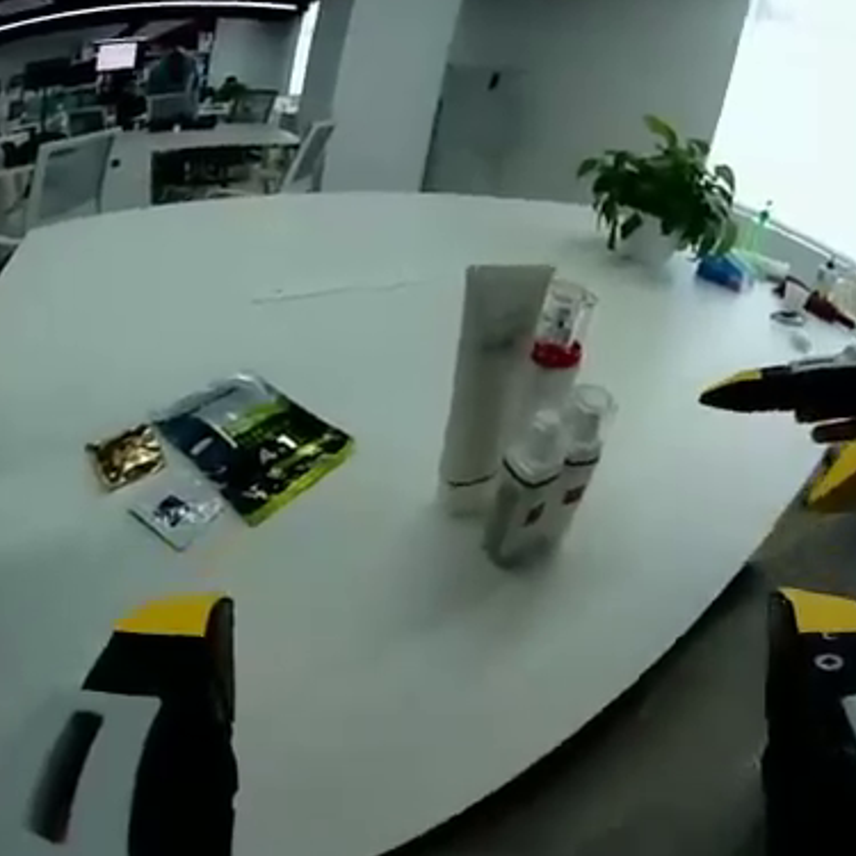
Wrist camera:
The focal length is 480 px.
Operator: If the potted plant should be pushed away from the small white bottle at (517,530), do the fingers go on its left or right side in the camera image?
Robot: left
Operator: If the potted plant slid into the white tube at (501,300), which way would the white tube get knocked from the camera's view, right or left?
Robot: left
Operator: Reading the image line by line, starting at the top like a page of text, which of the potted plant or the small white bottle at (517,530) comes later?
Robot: the small white bottle
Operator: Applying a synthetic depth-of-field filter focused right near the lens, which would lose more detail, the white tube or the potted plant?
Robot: the potted plant
